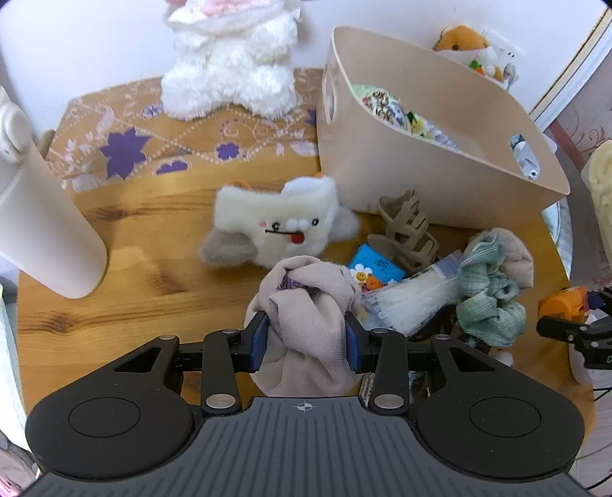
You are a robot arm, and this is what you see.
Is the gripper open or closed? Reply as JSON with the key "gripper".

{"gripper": "open"}

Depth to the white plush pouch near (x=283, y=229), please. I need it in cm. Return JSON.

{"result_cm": 21.7}

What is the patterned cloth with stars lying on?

The wooden table

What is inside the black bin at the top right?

The bin is beige, not black; it holds some patterned items.

